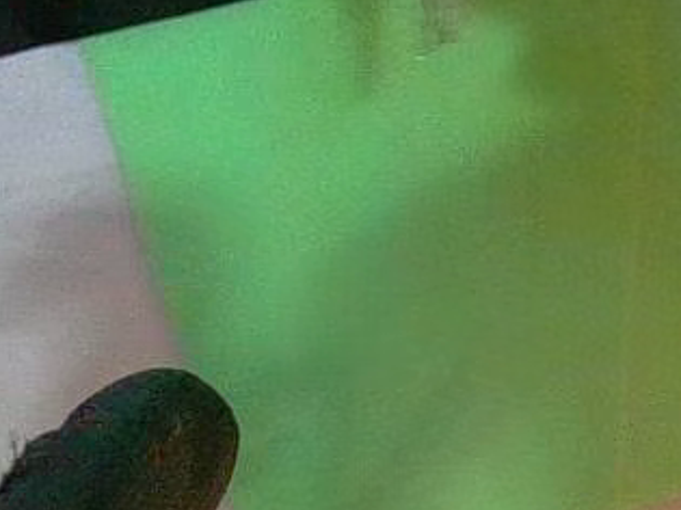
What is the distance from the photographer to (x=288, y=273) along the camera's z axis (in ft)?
0.911

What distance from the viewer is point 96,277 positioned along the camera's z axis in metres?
0.266

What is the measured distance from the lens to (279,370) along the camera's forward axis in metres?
0.292

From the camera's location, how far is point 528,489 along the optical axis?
0.341 metres

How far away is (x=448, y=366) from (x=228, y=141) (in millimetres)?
110

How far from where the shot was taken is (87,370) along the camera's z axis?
0.913 feet

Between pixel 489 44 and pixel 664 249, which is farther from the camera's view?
pixel 664 249

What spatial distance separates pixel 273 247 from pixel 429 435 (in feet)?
0.316

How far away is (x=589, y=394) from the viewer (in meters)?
0.324

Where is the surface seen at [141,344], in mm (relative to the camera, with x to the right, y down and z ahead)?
(-61, 28, 278)

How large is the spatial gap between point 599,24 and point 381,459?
0.165m

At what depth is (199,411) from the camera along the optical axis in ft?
0.302

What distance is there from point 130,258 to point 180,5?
0.240ft

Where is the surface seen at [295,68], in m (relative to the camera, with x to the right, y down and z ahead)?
(-0.012, -0.051, 0.251)

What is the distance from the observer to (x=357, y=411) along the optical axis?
306 millimetres

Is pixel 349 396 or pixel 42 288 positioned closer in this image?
pixel 42 288

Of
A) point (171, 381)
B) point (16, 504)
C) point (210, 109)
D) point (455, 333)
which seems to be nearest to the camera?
point (16, 504)

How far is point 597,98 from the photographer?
0.271 meters

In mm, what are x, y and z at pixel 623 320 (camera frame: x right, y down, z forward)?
(102, 24, 312)

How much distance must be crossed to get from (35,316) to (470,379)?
0.474 feet

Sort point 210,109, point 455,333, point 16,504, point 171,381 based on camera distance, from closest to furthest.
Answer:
point 16,504 → point 171,381 → point 210,109 → point 455,333

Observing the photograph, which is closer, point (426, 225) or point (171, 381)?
point (171, 381)
